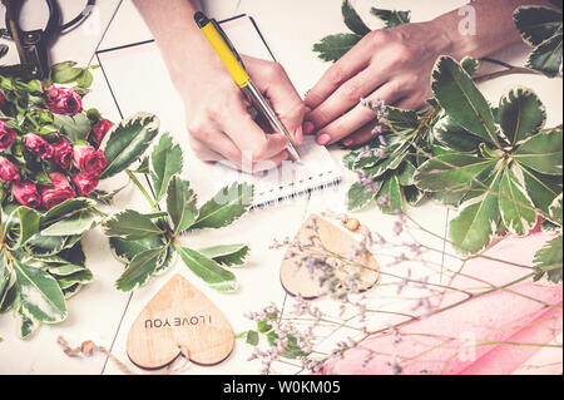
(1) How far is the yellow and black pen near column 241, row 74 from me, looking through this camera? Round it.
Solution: 56 centimeters
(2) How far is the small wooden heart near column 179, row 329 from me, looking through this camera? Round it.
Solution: 56 centimeters
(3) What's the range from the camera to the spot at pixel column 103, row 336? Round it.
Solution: 57 centimeters
